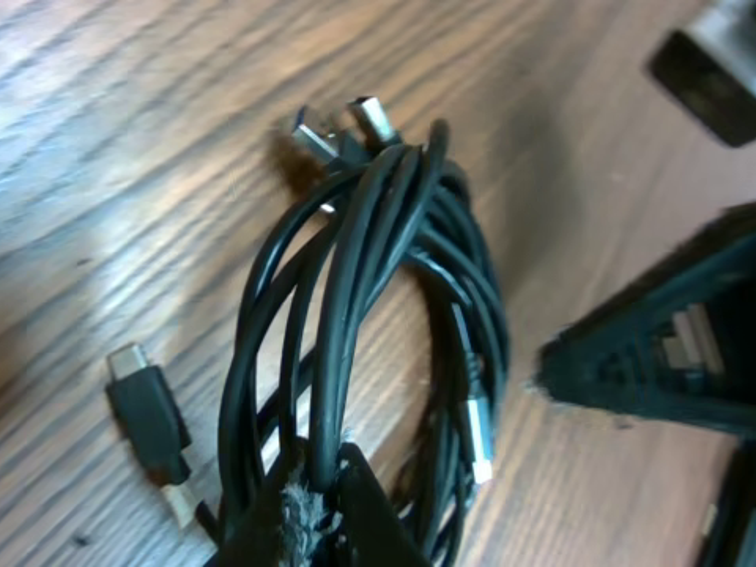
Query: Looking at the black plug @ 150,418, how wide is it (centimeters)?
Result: roughly 1.3 cm
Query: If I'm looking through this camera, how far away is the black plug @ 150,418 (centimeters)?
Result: roughly 12.3 cm
